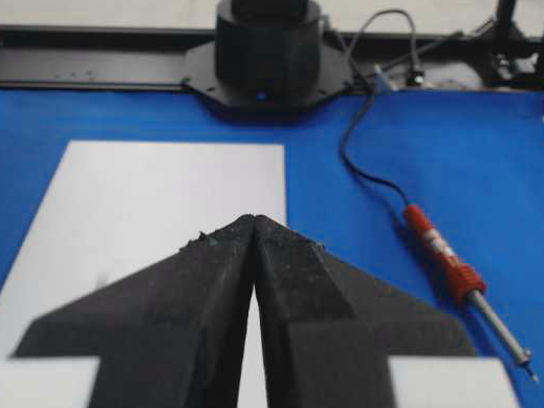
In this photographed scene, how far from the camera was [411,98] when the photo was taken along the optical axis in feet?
2.279

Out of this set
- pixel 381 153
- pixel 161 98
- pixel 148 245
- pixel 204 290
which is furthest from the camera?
pixel 161 98

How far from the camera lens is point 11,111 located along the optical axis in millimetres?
651

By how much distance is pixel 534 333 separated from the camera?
43.0 cm

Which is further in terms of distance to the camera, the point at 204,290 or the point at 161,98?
the point at 161,98

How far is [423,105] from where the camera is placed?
2.250 feet

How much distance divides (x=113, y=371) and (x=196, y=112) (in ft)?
1.972

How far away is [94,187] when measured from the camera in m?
0.544

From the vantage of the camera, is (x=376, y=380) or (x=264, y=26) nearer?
(x=376, y=380)

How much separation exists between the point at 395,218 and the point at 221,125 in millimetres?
204

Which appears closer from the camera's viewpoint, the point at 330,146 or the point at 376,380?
the point at 376,380

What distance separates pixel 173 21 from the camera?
183.2cm

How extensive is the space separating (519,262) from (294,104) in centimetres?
25.8

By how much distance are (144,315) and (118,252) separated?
40.8 cm

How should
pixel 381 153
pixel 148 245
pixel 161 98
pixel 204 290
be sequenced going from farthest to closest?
1. pixel 161 98
2. pixel 381 153
3. pixel 148 245
4. pixel 204 290

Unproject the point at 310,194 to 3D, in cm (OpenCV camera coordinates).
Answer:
(3.2, -0.8, 54.8)

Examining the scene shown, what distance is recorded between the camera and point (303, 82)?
2.149 feet

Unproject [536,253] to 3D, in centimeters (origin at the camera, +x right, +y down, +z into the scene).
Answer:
(19.3, 3.6, 49.5)

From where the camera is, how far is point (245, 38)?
0.617 meters

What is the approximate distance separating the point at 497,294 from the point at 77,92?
0.459m

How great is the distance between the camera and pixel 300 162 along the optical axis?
58.8 centimetres

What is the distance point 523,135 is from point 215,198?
309 mm

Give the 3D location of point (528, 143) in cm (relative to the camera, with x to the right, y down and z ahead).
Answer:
(23.9, -5.7, 63.0)
